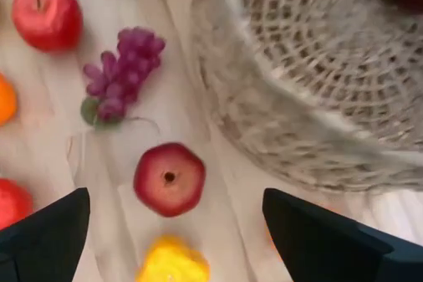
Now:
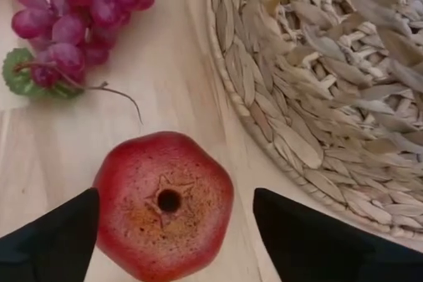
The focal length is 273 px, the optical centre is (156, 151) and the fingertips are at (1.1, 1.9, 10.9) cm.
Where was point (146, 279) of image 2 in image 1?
[164, 214]
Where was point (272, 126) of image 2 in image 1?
[238, 130]
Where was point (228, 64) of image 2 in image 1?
[210, 94]
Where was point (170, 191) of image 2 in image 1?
[169, 173]
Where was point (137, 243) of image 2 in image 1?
[157, 197]
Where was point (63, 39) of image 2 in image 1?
[112, 95]
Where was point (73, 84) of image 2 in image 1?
[119, 117]
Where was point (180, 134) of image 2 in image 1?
[177, 143]
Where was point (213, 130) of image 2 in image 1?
[202, 134]
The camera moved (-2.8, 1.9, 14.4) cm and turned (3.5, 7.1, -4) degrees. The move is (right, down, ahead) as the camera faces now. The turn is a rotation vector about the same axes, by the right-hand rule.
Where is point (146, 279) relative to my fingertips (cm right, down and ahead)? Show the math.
Match in image 1: (164, 214)
Lens distortion: small
With the camera's turn undone = (164, 214) rotated by (-3.5, -7.1, 4) degrees = (125, 231)
Shift in y = 231 - 279 = -48 px
Pixels from centre = 231 - 151 = 80 px
Depth = (focal length · move down - pixels from centre · move ahead) / shift = (273 · 1.9 - 80 · 14.4) / (-48) = (518.7 - 1152) / (-48) = -633.3 / (-48) = 13.2 cm
Right of the camera = (x - centre x) · depth / focal length = (146 - 156) · 13.2 / 273 = -0.5 cm
Down from the camera = (y - centre y) · depth / focal length = (279 - 151) · 13.2 / 273 = 6.2 cm
Offset = (right, down, depth) - fingertips = (-0.5, 6.2, 13.2) - (1.1, 1.9, 10.9) = (-1.6, 4.3, 2.3) cm
Is that point where the fingertips would close? no
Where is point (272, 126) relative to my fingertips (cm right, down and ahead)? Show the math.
Match in image 1: (238, 130)
Lens distortion: small
With the camera's turn undone = (238, 130) rotated by (-3.5, -7.1, 4) degrees = (203, 152)
Shift in x = 203 - 272 = -69 px
Pixels from centre = 203 - 156 = 47 px
Depth = (focal length · move right - pixels from centre · move ahead) / shift = (273 · (-2.8) - 47 · 14.4) / (-69) = (-764.4 - 676.8) / (-69) = -1441.2 / (-69) = 20.9 cm
Right of the camera = (x - centre x) · depth / focal length = (272 - 156) · 20.9 / 273 = 8.9 cm
Down from the camera = (y - centre y) · depth / focal length = (126 - 151) · 20.9 / 273 = -1.9 cm
Offset = (right, down, depth) - fingertips = (8.9, -1.9, 20.9) - (1.1, 1.9, 10.9) = (7.8, -3.8, 10.0) cm
Is that point where the fingertips would close? no
